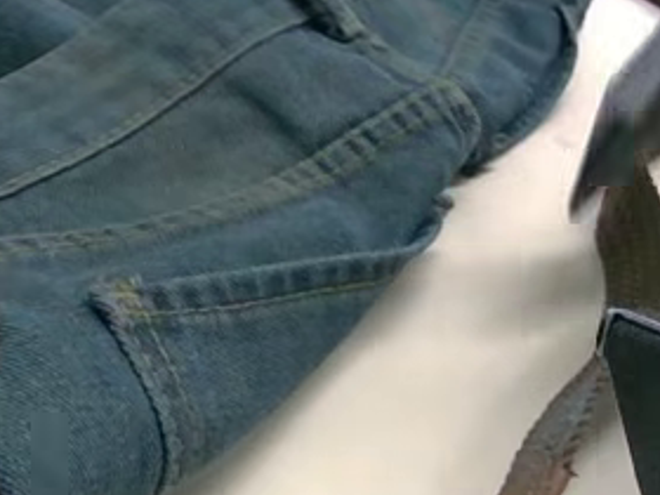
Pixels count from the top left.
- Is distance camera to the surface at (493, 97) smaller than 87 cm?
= Yes
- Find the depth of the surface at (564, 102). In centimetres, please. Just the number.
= 41.2
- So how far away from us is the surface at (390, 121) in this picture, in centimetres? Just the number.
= 31.2
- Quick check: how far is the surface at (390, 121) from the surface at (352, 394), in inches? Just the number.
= 4.2
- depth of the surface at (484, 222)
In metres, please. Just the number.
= 0.325
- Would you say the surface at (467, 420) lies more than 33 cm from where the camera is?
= No
